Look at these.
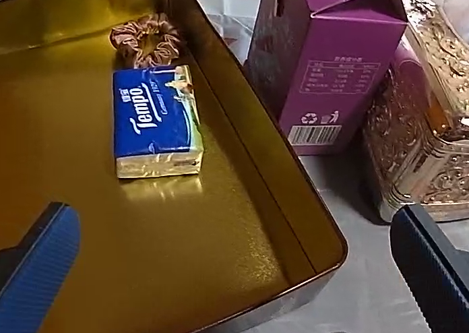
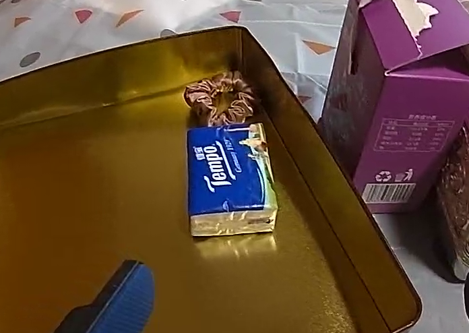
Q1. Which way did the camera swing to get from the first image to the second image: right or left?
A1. left

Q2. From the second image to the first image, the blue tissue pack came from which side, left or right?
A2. right

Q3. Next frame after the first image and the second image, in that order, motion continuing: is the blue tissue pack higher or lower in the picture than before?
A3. lower

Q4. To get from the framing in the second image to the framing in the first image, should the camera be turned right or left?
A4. right

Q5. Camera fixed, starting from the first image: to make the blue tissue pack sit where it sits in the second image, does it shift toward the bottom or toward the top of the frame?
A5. toward the bottom

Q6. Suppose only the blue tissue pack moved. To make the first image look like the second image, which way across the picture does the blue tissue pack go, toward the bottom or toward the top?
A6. toward the bottom

